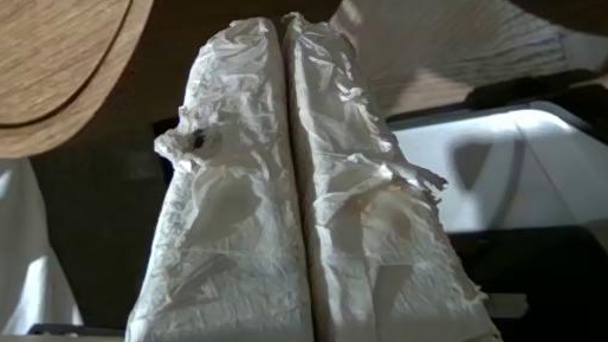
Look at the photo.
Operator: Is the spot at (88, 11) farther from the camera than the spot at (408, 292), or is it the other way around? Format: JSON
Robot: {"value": "spot at (88, 11)"}
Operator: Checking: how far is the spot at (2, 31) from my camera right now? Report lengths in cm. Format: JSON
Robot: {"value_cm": 41.1}
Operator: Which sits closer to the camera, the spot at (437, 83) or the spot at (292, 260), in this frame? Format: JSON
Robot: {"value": "spot at (292, 260)"}
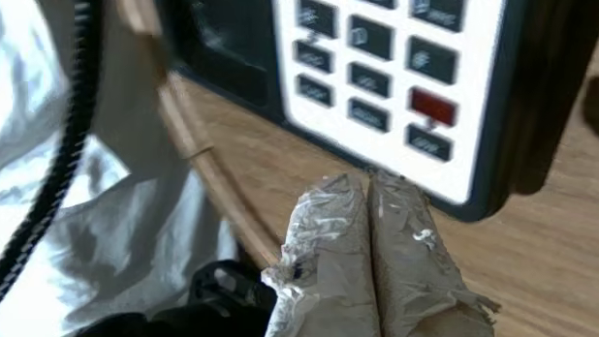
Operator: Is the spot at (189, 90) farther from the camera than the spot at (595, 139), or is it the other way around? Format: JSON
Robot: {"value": "spot at (189, 90)"}
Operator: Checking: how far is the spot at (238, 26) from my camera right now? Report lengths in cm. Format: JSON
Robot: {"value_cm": 21.2}
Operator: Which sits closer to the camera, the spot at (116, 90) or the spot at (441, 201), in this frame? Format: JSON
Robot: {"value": "spot at (441, 201)"}
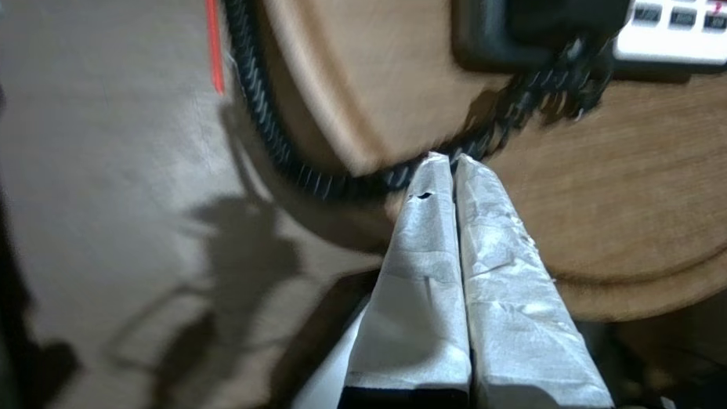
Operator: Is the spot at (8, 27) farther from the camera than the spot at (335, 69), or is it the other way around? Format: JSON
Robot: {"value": "spot at (8, 27)"}
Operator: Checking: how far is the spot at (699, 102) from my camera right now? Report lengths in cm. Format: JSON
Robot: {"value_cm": 28.3}
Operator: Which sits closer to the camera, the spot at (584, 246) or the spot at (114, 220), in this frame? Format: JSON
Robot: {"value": "spot at (584, 246)"}
